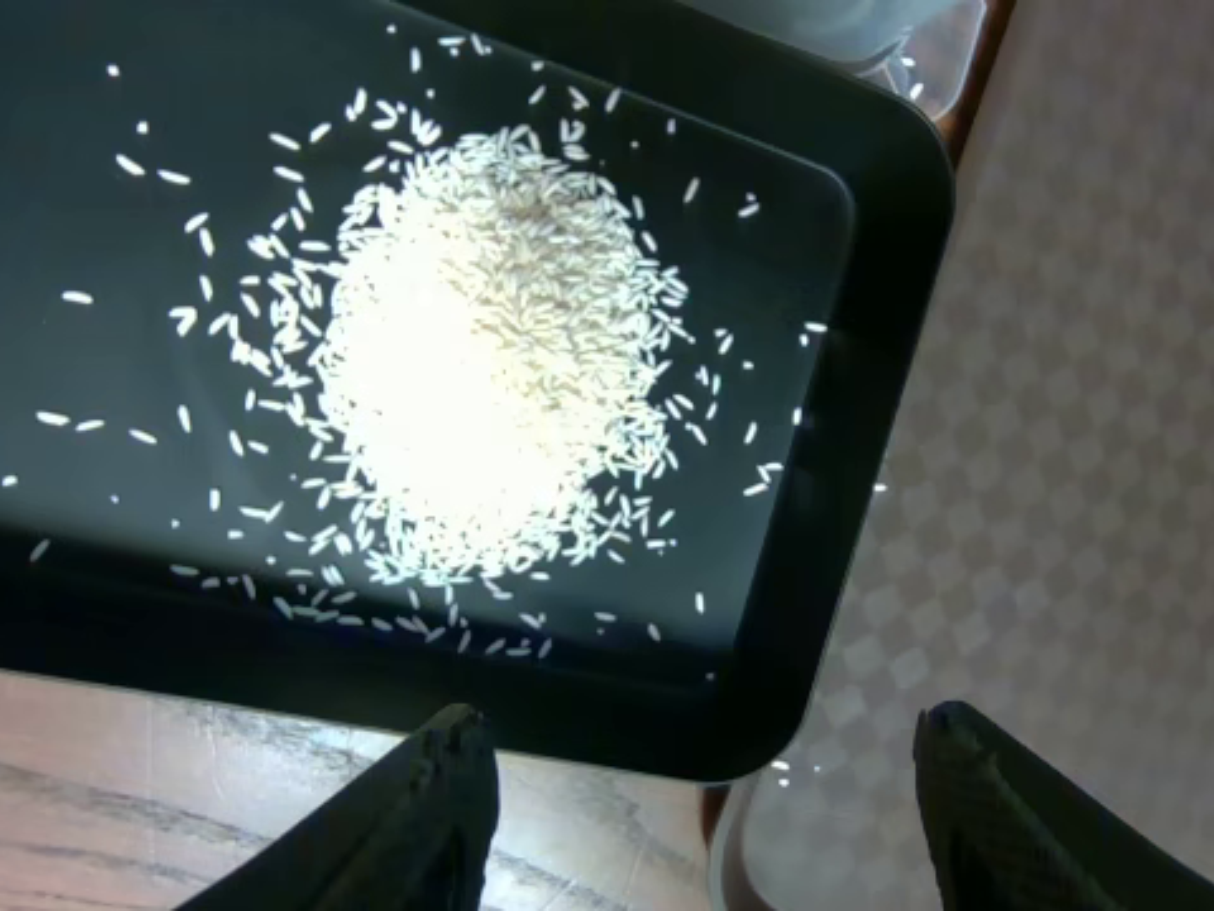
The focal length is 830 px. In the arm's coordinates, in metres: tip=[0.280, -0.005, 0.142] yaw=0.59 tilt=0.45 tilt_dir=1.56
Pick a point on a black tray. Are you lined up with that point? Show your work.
Black tray: at (21, 223)
Going straight down, the gripper lands at: (560, 525)
Gap right in the picture: about -0.132 m
Gap up in the picture: about 0.078 m
Picture right, in the arm's axes = (cos(yaw), sin(yaw)) = (cos(0.59), sin(0.59)) = (0.831, 0.556)
Picture up, in the arm's axes = (-sin(yaw), cos(yaw)) = (-0.556, 0.831)
Move = gap right * picture right + gap up * picture up = -0.132 * (0.831, 0.556) + 0.078 * (-0.556, 0.831) = (-0.153, -0.009) m
Goal = tip + move = (0.280, -0.005) + (-0.153, -0.009) = (0.127, -0.014) m
Distance to move = sqrt((-0.153)^2 + (-0.009)^2) = 0.153 m
Lined up (within 0.02 m)? 0.153 >= 0.02, so no
